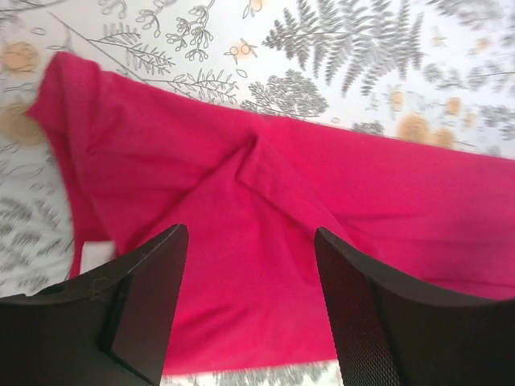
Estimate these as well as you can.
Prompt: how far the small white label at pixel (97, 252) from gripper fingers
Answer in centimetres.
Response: Around 11.7 centimeters, I'd say.

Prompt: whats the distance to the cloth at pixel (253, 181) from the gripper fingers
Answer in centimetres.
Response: The fingertips are 9.5 centimeters from the cloth at pixel (253, 181).

